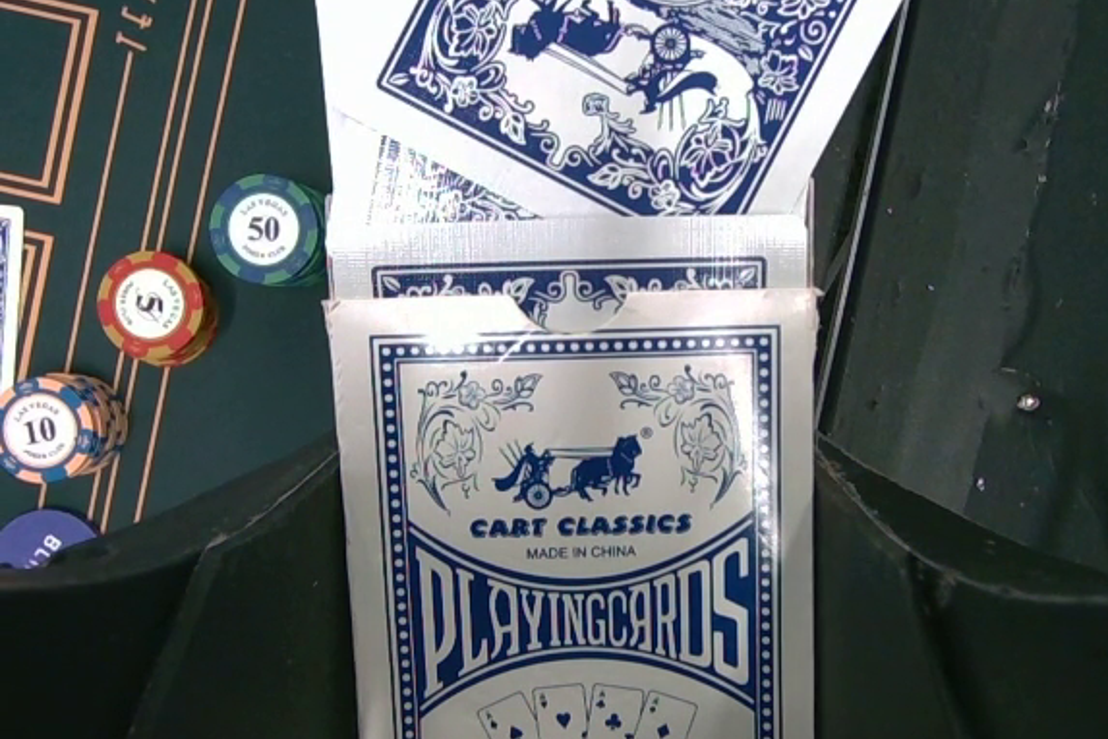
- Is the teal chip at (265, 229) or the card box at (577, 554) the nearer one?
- The card box, it seems.
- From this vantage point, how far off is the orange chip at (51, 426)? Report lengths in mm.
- Roughly 283 millimetres from the viewpoint.
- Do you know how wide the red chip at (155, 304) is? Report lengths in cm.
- Probably around 4.2 centimetres.
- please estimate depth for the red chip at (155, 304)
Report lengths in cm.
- 28.2 centimetres or so.
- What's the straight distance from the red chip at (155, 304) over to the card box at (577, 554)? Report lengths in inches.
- They're about 9.8 inches apart.
